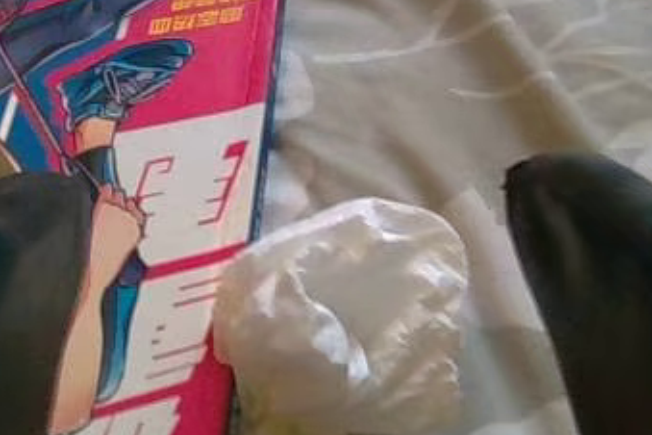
**Question:** How much is the width of the white tissue?
**Answer:** 5.0 centimetres

